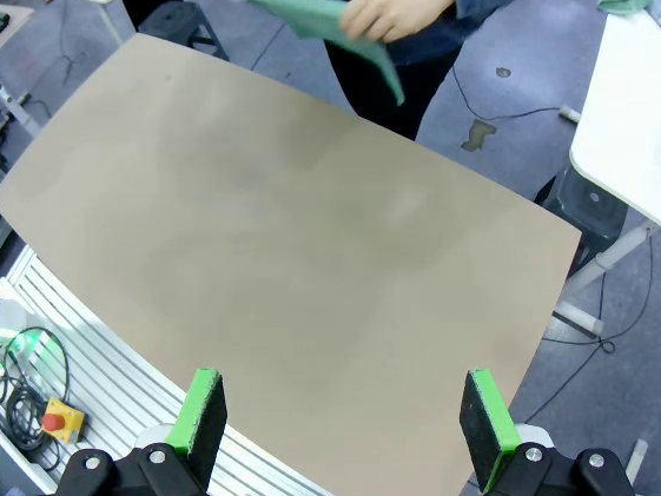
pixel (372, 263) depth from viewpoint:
697 millimeters
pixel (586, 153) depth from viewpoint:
758 millimeters
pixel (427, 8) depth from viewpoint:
501 millimeters
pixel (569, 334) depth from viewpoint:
1472 millimeters
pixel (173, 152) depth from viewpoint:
816 millimeters
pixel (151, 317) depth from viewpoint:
686 millimeters
